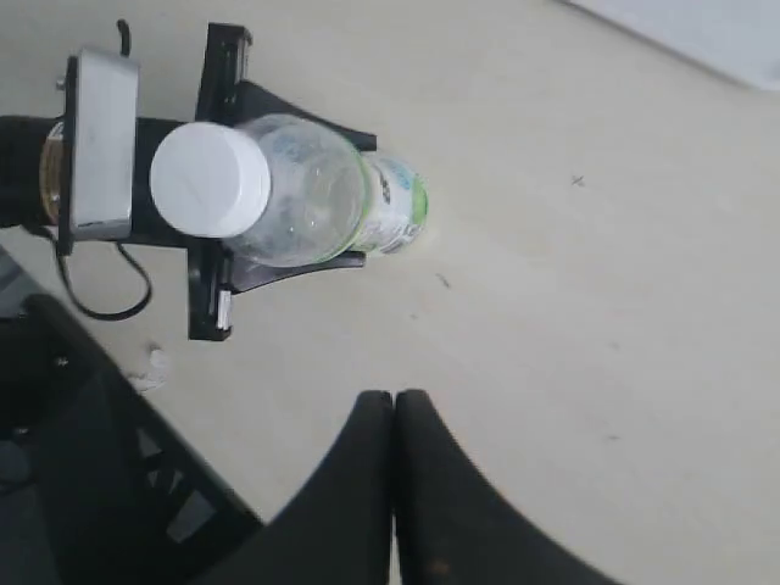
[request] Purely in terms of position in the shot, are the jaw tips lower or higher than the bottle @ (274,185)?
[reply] In the shot, the jaw tips appear lower than the bottle @ (274,185).
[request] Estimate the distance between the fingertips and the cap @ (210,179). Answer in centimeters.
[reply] The separation between the fingertips and the cap @ (210,179) measures 12.6 centimeters.
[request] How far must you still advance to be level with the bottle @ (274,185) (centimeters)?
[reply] Moving straight along its axis, the tool tip reaches the level of the bottle @ (274,185) after 12.5 centimeters.
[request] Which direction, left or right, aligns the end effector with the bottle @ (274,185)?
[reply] Measured against the claw, the bottle @ (274,185) lies left.
